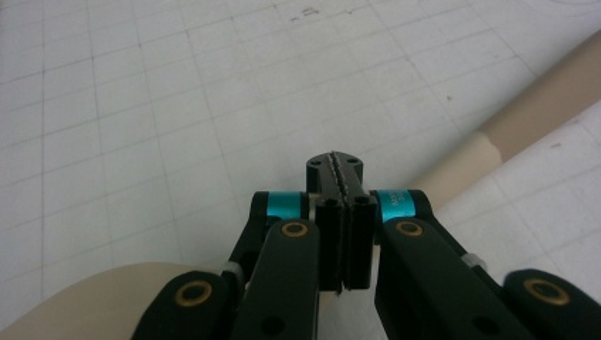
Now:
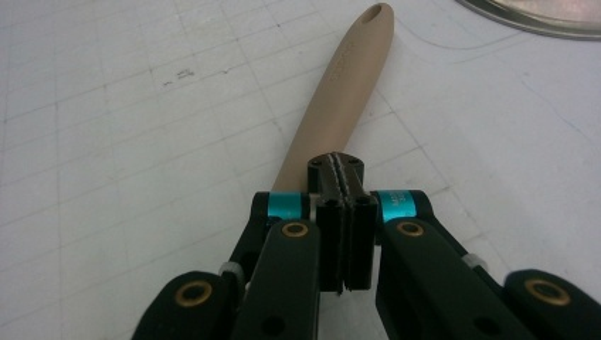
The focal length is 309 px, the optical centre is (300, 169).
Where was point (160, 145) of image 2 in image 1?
[301, 72]
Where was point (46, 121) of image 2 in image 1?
[180, 47]
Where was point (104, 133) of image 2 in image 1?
[241, 60]
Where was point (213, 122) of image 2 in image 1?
[348, 55]
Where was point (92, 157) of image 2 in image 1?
[235, 81]
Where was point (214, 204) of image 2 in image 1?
[364, 125]
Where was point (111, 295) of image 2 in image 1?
hidden
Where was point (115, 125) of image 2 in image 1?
[251, 53]
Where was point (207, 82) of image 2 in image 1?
[334, 20]
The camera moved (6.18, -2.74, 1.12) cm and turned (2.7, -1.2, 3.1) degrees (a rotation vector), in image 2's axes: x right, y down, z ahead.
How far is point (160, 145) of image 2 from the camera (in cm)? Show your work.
Match in image 1: (301, 72)
Lens distortion: small
Corrected for the turn = (301, 72) rotated by (-2.7, 1.2, -3.1) degrees = (303, 88)
Parallax in x = 303 - 160 = 143 px
Pixels from centre = 303 - 300 = 3 px
Depth = (focal length × move right - pixels from centre × move ahead) / parallax = (309 × 6.18 - 3 × 1.12) / 143 = (1909.62 - 3.36) / 143 = 1906.26 / 143 = 13.3 cm
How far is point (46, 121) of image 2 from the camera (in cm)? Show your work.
Match in image 1: (180, 47)
Lens distortion: small
Corrected for the turn = (180, 47) rotated by (-2.7, 1.2, -3.1) degrees = (183, 71)
Parallax in x = 183 - 46 = 137 px
Pixels from centre = 183 - 300 = -117 px
Depth = (focal length × move right - pixels from centre × move ahead) / parallax = (309 × 6.18 - (-117) × 1.12) / 137 = (1909.62 - (-131.04)) / 137 = 2040.66 / 137 = 14.9 cm
